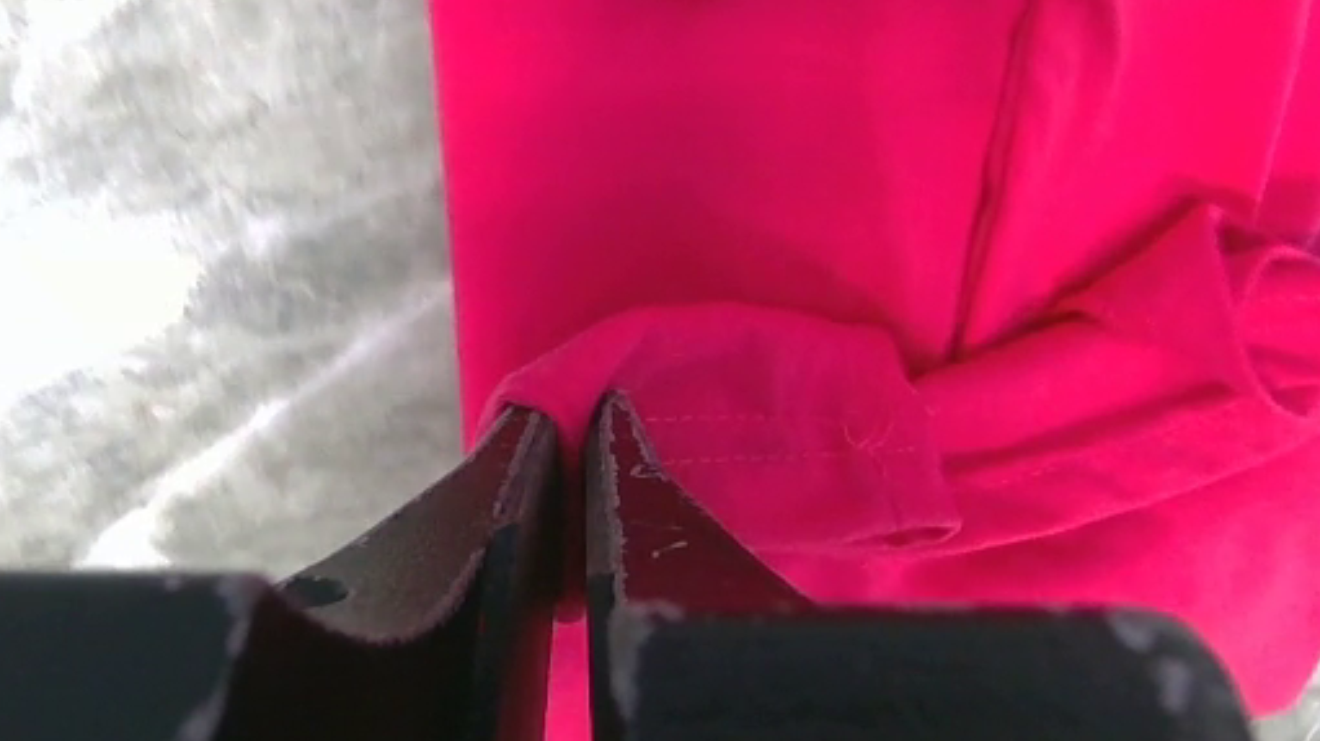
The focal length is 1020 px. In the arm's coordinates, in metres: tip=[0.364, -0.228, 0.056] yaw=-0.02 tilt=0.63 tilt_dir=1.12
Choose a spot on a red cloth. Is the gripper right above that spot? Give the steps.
Red cloth: at (920, 29)
Where the gripper would land: (528, 326)
Error right in the picture ≈ 0.071 m
Error up in the picture ≈ 0.051 m
Picture right, in the arm's axes = (cos(yaw), sin(yaw)) = (cos(-0.02), sin(-0.02)) = (1.000, -0.020)
Picture up, in the arm's axes = (-sin(yaw), cos(yaw)) = (0.020, 1.000)
Move = error right × picture right + error up × picture up = 0.071 × (1.000, -0.020) + 0.051 × (0.020, 1.000) = (0.072, 0.050) m
Goal = tip + move = (0.364, -0.228) + (0.072, 0.050) = (0.436, -0.178) m
Length of the move = √(0.072² + 0.050²) = 0.088 m
Lined up (within 0.02 m)? 0.088 ≥ 0.02, so no
